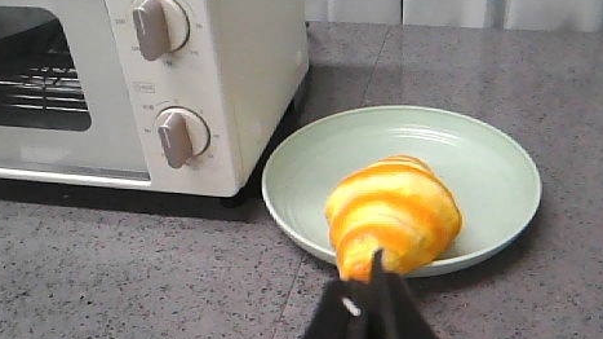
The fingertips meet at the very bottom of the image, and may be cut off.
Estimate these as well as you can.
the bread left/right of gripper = right
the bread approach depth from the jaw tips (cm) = 23
